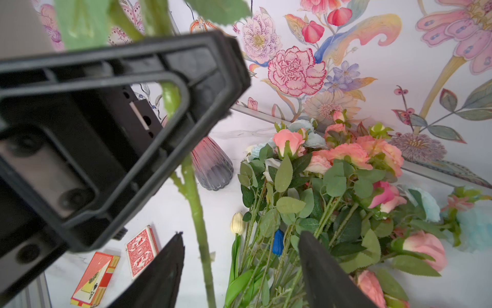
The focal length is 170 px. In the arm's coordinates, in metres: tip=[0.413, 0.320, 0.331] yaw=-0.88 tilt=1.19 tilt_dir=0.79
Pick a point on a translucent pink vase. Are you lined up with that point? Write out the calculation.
Translucent pink vase: at (212, 164)
Going straight down, the gripper lands at: (281, 288)
Gap right in the image ≈ -0.123 m
Gap up in the image ≈ 0.215 m
Image right, in the arm's axes = (cos(yaw), sin(yaw)) = (cos(-0.88), sin(-0.88)) = (0.637, -0.771)
Image up, in the arm's axes = (-sin(yaw), cos(yaw)) = (0.771, 0.637)
Move = gap right * image right + gap up * image up = -0.123 * (0.637, -0.771) + 0.215 * (0.771, 0.637) = (0.087, 0.232) m
Goal = tip + move = (0.413, 0.320) + (0.087, 0.232) = (0.500, 0.552) m
Length of the move = sqrt(0.087^2 + 0.232^2) = 0.248 m
Lined up (within 0.02 m)? 0.248 >= 0.02, so no
